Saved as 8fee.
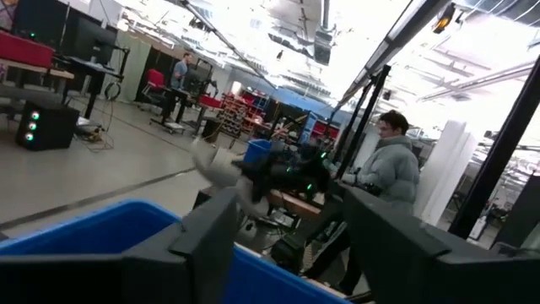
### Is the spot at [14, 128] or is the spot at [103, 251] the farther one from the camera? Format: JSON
{"estimate": "spot at [14, 128]"}

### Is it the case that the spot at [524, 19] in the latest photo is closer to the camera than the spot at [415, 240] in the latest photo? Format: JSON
{"estimate": false}

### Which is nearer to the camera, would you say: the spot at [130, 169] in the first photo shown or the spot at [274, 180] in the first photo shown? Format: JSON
{"estimate": "spot at [274, 180] in the first photo shown"}

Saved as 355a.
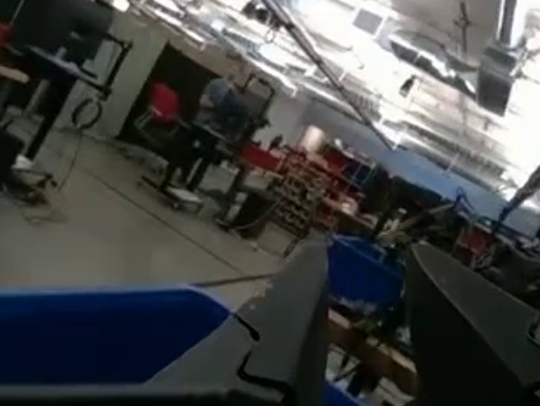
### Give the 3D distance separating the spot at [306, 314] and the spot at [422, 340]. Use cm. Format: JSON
{"estimate_cm": 3}

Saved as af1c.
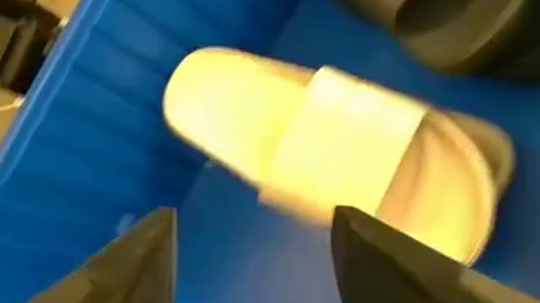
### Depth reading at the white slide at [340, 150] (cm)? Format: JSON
{"estimate_cm": 29}

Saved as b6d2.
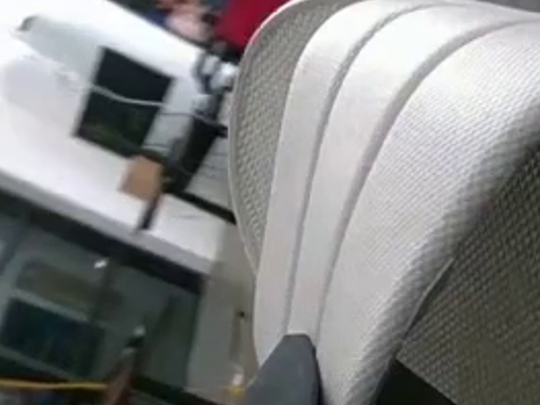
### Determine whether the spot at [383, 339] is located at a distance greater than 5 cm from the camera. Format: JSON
{"estimate": true}

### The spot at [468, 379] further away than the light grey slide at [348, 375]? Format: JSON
{"estimate": true}

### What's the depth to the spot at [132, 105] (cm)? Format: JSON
{"estimate_cm": 307}

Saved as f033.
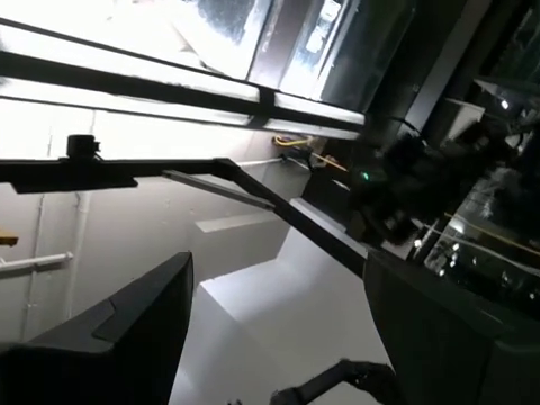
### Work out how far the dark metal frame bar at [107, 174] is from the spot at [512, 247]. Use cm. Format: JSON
{"estimate_cm": 336}

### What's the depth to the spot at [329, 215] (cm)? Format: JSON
{"estimate_cm": 383}

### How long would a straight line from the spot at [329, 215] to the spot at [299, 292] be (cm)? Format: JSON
{"estimate_cm": 86}

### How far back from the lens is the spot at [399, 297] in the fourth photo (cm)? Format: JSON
{"estimate_cm": 8}

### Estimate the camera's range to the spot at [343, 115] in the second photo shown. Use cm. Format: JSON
{"estimate_cm": 594}

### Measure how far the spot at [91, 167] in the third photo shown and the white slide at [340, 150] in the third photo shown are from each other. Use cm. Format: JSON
{"estimate_cm": 20}

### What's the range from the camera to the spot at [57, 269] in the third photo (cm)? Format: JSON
{"estimate_cm": 38}

